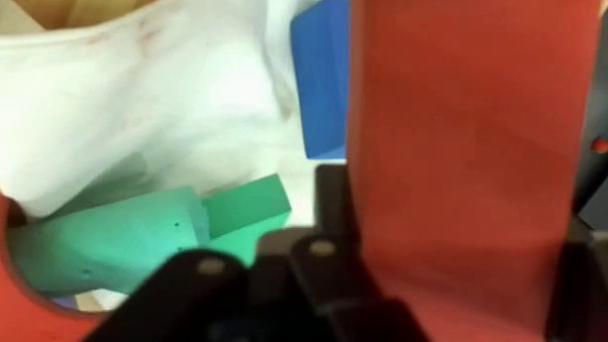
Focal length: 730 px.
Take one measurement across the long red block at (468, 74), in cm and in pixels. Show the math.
Actual size ≈ 3.9 cm
Opposite edges: (351, 68), (589, 82)
Apparent size = √((589 − 351)² + (82 − 68)²) = 238 px
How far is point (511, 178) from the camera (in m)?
0.12
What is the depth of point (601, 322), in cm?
11.5
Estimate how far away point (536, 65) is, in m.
0.12
